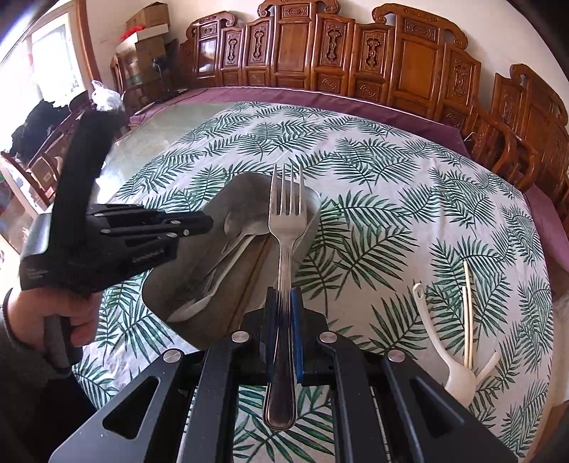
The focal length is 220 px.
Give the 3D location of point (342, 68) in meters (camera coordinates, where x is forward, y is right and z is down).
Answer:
(0.883, 0.319, -0.924)

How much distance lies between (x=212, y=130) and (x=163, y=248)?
0.474m

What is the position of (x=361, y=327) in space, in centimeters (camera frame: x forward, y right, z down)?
(20.6, 8.2, 9.1)

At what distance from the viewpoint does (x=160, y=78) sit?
1.140 meters

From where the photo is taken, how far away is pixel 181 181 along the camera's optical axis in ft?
1.216

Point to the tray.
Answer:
[313, 214]

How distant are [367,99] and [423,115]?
314mm

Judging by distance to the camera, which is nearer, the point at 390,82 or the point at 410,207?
the point at 410,207

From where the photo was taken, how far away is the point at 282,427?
70 mm

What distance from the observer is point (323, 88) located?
100.6cm

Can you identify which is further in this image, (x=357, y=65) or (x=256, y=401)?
(x=357, y=65)

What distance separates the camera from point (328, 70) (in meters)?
0.921

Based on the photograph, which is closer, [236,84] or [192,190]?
[192,190]

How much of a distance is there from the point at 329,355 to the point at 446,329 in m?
0.218

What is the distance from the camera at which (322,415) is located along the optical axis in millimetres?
155

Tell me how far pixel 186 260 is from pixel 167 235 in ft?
0.345

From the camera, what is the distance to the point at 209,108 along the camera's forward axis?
0.626m

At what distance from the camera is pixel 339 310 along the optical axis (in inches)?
8.68
